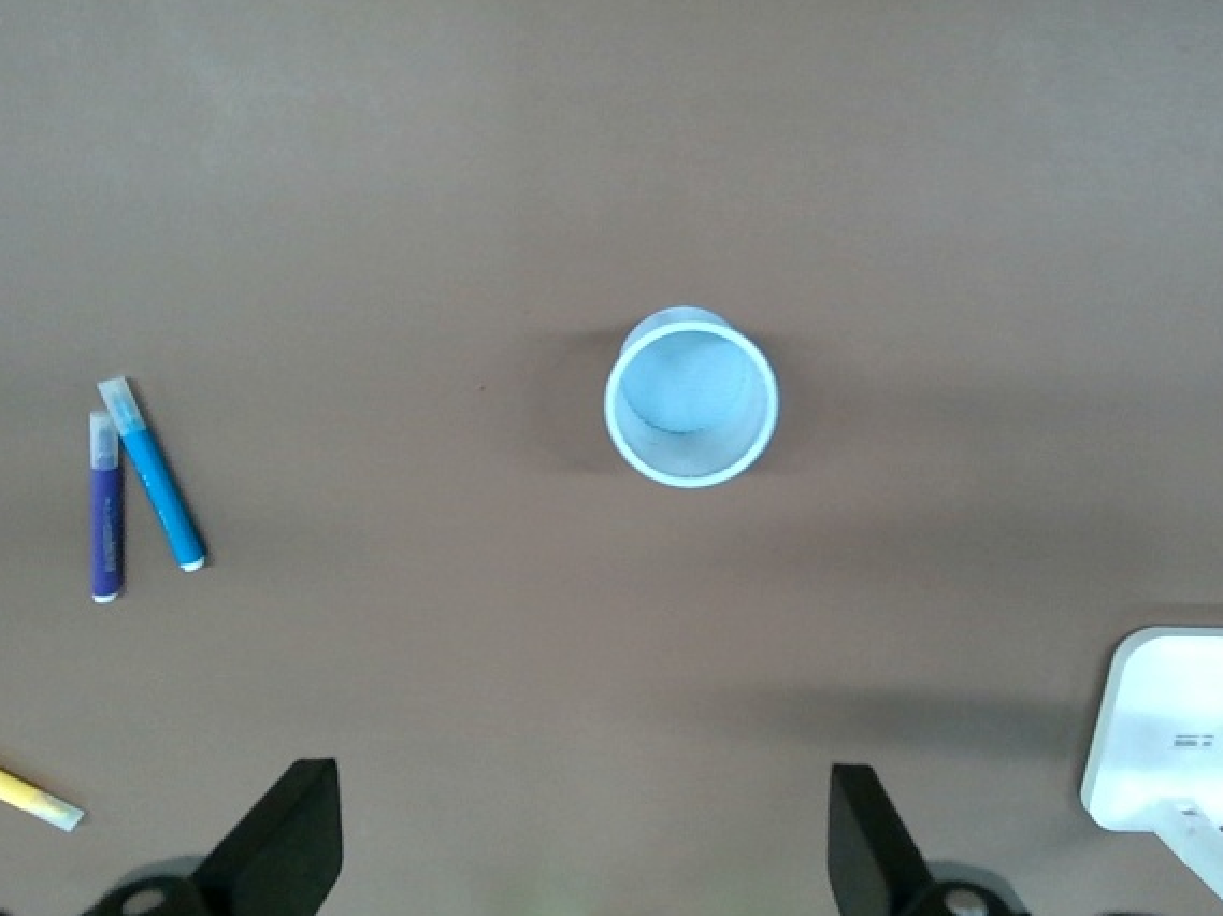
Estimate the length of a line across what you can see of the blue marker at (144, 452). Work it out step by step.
True span ~ 13.1 cm
Edge pixels: (111, 379), (197, 569)
Span in pixels = sqrt((197 - 111)**2 + (569 - 379)**2) = 209 px
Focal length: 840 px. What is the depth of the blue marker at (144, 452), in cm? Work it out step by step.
Depth = focal length * true span / span in pixels = 840 * 13.1 / 209 = 52.7 cm
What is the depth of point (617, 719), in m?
0.601
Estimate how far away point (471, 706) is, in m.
0.596
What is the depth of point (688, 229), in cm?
49.5
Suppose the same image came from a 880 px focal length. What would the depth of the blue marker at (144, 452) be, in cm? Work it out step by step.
Depth = focal length * true span / span in pixels = 880 * 13.1 / 209 = 55.2 cm
